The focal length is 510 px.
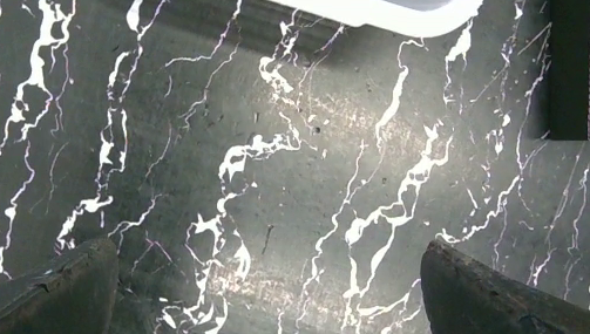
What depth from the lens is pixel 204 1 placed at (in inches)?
14.30

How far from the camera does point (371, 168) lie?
1.274 feet

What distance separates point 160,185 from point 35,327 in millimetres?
274

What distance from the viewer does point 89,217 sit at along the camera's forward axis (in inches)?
14.10

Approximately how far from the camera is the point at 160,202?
1.198ft

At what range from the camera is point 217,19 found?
36.5cm

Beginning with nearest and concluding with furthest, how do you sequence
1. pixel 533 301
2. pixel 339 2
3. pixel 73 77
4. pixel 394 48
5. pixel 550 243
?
pixel 533 301 → pixel 339 2 → pixel 73 77 → pixel 394 48 → pixel 550 243

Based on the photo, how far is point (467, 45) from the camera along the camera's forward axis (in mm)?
395

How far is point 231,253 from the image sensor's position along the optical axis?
375 millimetres

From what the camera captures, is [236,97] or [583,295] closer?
[236,97]

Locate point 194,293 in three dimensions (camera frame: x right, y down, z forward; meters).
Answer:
(-0.075, 0.095, 0.372)

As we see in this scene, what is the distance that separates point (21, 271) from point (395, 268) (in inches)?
10.96

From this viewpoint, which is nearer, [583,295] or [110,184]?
[110,184]

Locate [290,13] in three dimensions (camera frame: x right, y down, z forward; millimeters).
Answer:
(-4, -111, 373)

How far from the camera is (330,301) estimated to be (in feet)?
1.275

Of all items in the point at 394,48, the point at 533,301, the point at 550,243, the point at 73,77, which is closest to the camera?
the point at 533,301

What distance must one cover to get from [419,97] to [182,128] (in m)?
0.179

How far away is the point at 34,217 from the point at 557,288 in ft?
1.351

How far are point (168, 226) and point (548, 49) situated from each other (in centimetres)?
32.3

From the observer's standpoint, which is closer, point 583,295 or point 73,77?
point 73,77

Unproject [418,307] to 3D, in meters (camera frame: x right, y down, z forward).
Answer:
(0.097, 0.111, 0.400)

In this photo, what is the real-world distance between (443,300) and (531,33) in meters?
0.340

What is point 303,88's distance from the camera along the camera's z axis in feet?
1.238
